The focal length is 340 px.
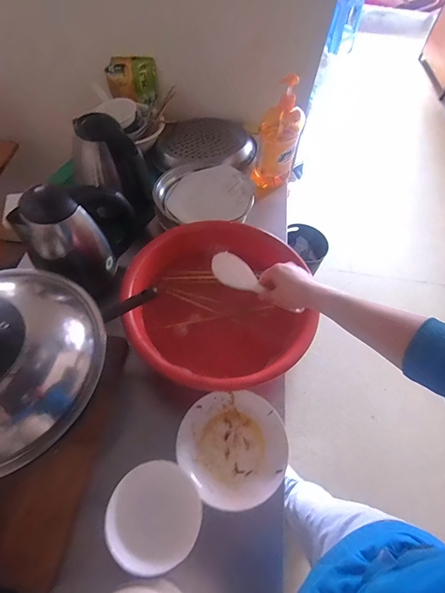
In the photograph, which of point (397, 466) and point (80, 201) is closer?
point (80, 201)

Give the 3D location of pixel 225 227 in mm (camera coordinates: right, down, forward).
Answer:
(5, -144, 703)

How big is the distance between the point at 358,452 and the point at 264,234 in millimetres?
1006

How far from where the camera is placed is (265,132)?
83.2cm

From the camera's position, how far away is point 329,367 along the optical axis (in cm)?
147.2

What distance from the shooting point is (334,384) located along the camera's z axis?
1461mm

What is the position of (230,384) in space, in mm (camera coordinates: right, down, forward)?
(14, 144, 556)

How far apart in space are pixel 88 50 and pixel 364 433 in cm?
154.7

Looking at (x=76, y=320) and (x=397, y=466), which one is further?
(x=397, y=466)

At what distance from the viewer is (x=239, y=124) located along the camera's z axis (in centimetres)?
97.9

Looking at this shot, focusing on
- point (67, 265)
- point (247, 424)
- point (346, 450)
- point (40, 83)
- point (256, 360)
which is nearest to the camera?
point (247, 424)

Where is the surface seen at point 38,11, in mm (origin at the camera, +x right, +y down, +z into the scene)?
(-477, -741, 883)

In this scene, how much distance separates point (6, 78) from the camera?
1023mm

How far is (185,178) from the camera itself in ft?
2.746

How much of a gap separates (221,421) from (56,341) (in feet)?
0.988

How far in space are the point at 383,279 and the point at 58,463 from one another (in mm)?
1679

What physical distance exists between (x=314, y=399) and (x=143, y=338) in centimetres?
101.6

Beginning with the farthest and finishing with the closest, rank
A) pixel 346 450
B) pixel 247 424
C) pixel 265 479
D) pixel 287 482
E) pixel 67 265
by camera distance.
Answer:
pixel 346 450 → pixel 287 482 → pixel 67 265 → pixel 247 424 → pixel 265 479

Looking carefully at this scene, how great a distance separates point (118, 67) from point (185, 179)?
41.2 cm

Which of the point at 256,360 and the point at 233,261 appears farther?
the point at 256,360

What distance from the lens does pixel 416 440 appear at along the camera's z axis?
124.6cm

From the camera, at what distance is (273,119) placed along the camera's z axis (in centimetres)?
81.2

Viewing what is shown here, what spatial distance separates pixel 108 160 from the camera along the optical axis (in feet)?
2.347
